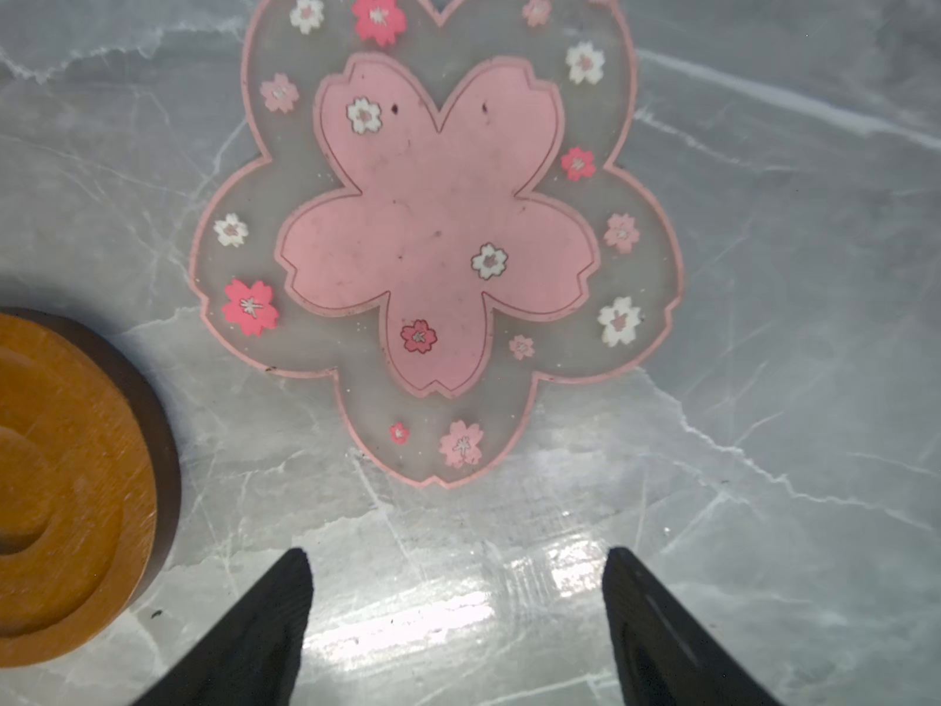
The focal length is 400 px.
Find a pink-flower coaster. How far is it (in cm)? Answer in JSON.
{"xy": [437, 226], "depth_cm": 12.8}
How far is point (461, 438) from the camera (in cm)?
13.5
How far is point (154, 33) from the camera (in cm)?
12.3
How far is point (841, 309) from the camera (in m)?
0.131
